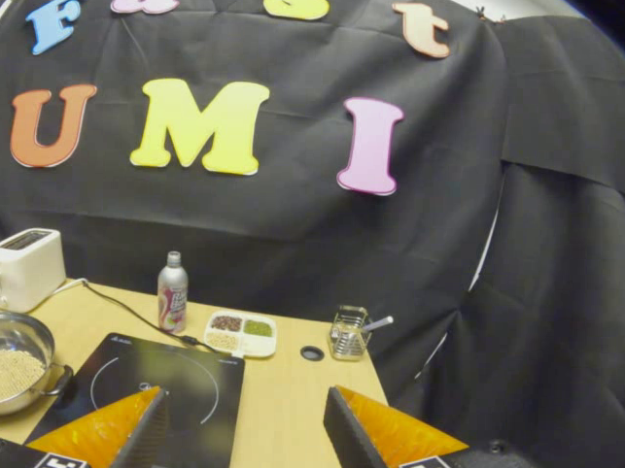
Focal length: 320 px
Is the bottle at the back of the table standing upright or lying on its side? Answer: The bottle is standing upright.
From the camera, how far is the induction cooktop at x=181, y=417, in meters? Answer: 0.341 m
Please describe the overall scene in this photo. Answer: A light wooden table stands in front of a black fabric backdrop decorated with large colourful letters. On the table are a black cooktop, a metal pan holding small pale grains, a white toaster, a bottle, a white divided dish with different contents and a wire holder. Two orange gripper fingers extend into view from the bottom of the photo.
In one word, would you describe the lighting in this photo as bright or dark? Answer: Bright
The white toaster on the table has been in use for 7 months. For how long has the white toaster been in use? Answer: 7 months
